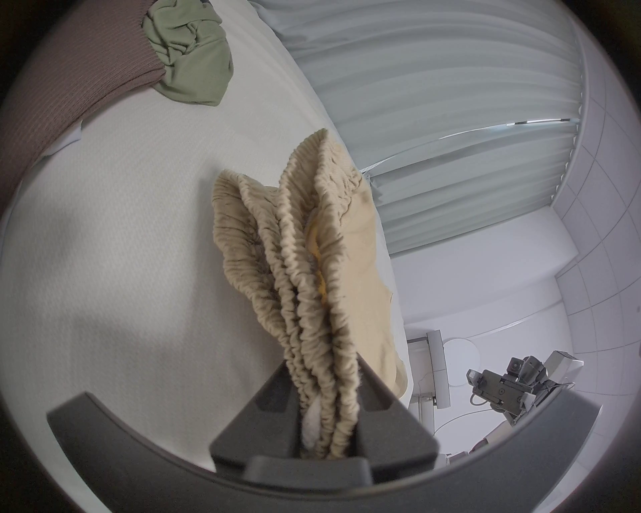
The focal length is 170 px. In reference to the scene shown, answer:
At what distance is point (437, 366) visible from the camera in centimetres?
165.5

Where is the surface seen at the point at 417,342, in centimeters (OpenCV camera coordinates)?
(131.3, 116.0, 201.6)

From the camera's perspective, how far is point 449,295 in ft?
5.486

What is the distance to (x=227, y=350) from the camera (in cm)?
7.6

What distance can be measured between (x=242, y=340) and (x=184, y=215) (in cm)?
7.3

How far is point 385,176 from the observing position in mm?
1255

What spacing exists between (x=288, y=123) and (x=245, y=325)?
27.5cm

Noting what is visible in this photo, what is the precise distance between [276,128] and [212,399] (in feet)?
0.861

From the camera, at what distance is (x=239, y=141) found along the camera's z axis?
0.122 meters

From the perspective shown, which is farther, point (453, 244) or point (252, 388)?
point (453, 244)

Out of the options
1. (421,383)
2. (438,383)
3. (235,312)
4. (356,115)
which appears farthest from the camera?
(421,383)

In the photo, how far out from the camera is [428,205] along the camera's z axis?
57.50 inches

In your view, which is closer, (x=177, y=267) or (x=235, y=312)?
(x=177, y=267)

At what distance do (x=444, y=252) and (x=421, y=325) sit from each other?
1033 millimetres

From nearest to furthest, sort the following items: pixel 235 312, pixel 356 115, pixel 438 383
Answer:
pixel 235 312
pixel 356 115
pixel 438 383

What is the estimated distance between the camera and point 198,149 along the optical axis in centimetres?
8.6

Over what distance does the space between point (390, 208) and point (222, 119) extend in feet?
5.444

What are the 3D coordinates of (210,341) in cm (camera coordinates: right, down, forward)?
(-5.3, 4.1, 7.0)

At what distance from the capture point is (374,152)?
42.50 inches

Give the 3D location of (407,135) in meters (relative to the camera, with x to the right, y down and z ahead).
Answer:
(0.581, -0.807, 0.934)

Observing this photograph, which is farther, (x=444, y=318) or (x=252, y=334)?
(x=444, y=318)

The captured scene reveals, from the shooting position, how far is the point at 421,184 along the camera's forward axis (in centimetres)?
125.0

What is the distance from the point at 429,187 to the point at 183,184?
5.446 ft
